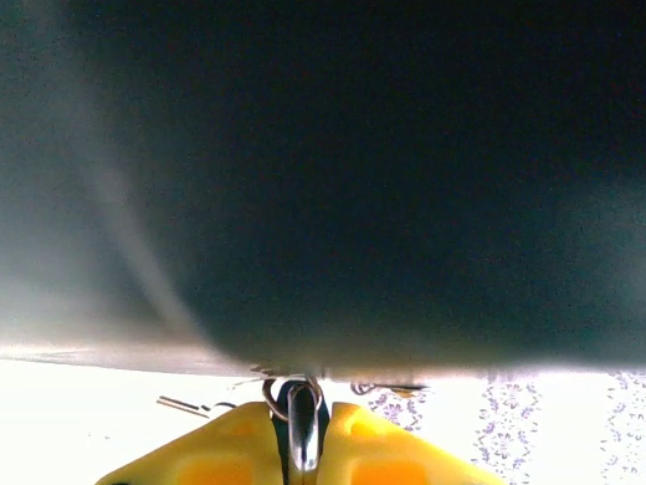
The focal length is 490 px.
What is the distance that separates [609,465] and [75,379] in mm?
620

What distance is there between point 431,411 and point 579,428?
168mm

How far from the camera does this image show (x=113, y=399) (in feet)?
0.514

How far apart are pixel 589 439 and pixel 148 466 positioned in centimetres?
63.6

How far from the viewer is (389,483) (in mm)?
70

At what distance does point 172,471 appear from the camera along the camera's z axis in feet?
0.212

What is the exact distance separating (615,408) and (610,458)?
0.183ft

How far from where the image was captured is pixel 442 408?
0.611 m

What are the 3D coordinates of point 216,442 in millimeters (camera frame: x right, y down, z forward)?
(-16, 30, 73)

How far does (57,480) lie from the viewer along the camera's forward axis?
0.137 metres

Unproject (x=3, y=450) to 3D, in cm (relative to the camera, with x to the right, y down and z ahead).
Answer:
(-8.0, 5.2, 11.6)

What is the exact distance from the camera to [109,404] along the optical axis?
156 mm

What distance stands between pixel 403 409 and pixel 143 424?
1.617 ft

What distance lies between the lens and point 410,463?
7.0cm

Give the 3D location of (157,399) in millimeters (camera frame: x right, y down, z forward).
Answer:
(-64, 61, 183)

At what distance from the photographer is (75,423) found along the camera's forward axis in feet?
0.459

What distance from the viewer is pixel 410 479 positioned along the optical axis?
0.069 metres
